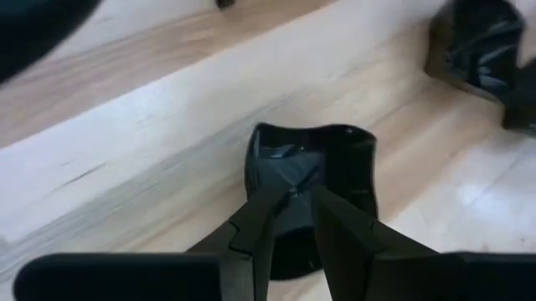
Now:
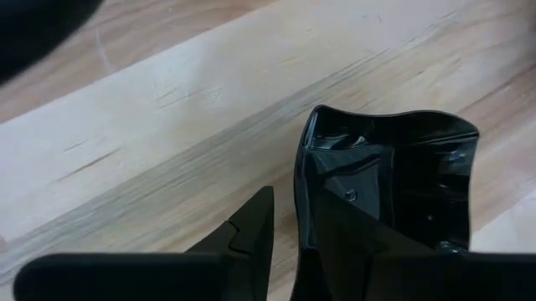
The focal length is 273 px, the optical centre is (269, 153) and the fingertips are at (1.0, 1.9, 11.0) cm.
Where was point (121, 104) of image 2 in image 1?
[107, 128]
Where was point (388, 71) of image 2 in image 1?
[315, 97]
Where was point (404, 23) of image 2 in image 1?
[325, 63]
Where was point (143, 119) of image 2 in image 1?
[126, 139]
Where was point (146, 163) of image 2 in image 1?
[128, 174]
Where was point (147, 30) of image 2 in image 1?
[129, 72]
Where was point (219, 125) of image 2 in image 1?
[187, 142]
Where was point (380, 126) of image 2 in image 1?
[313, 137]
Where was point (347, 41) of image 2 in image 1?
[283, 77]
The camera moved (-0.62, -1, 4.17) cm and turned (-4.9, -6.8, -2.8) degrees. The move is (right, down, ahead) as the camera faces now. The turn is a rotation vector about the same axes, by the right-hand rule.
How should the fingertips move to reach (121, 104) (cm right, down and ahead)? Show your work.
Same point in image 1: (107, 128)
Lens distortion: small
Without the rotation = (107, 128) rotated by (4.9, 6.8, 2.8) degrees = (148, 100)
Shift in x = 148 - 121 = 27 px
Pixels from centre = 148 - 269 = -121 px
Depth = (focal length * move right - pixels from centre * move ahead) / shift = (273 * (-0.62) - (-121) * 4.17) / 27 = (-169.26 - (-504.57)) / 27 = 335.31 / 27 = 12.4 cm
Right of the camera = (x - centre x) * depth / focal length = (121 - 269) * 12.4 / 273 = -6.7 cm
Down from the camera = (y - centre y) * depth / focal length = (104 - 153) * 12.4 / 273 = -2.2 cm
From the fingertips = (right, down, depth) - fingertips = (-6.7, -2.2, 12.4) - (1.0, 1.9, 11.0) = (-7.7, -4.1, 1.4) cm
Between the fingers? no
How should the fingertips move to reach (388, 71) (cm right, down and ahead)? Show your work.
Same point in image 1: (315, 97)
Lens distortion: small
Without the rotation = (315, 97) rotated by (4.9, 6.8, 2.8) degrees = (354, 73)
Shift in x = 354 - 388 = -34 px
Pixels from centre = 354 - 269 = 85 px
Depth = (focal length * move right - pixels from centre * move ahead) / shift = (273 * (-0.62) - 85 * 4.17) / (-34) = (-169.26 - 354.45) / (-34) = -523.71 / (-34) = 15.4 cm
Right of the camera = (x - centre x) * depth / focal length = (388 - 269) * 15.4 / 273 = 6.7 cm
Down from the camera = (y - centre y) * depth / focal length = (71 - 153) * 15.4 / 273 = -4.6 cm
From the fingertips = (right, down, depth) - fingertips = (6.7, -4.6, 15.4) - (1.0, 1.9, 11.0) = (5.7, -6.5, 4.4) cm
Between the fingers? no
